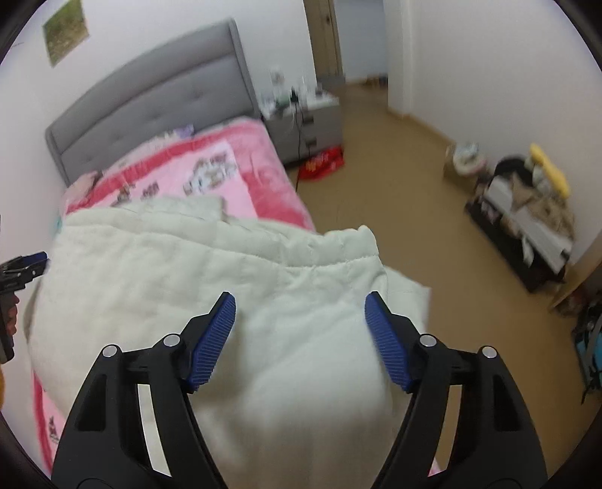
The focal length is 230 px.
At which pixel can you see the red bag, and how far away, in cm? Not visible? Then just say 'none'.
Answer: (x=322, y=164), 144 cm
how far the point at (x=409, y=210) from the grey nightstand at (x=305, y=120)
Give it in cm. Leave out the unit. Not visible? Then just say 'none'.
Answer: 81
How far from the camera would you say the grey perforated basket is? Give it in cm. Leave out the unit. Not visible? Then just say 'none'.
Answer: none
